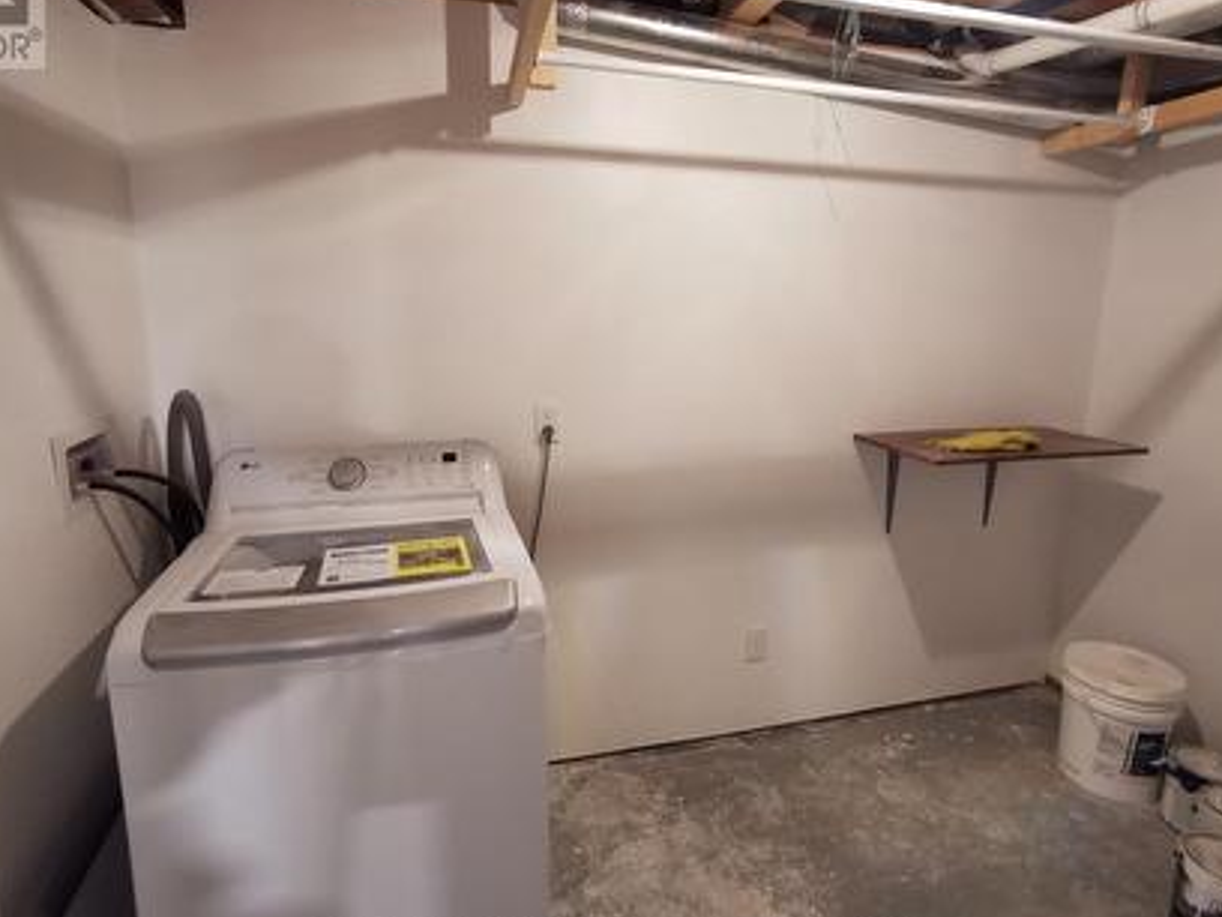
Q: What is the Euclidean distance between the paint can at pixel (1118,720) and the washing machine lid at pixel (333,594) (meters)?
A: 1.887m or so.
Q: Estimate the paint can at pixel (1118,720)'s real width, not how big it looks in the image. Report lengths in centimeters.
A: Probably around 29.1cm.
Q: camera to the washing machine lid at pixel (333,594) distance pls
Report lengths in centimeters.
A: I'd estimate 128.3cm.
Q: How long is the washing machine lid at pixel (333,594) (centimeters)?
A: 57.2cm.
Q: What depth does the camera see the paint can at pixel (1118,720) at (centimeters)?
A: 202.7cm from the camera.
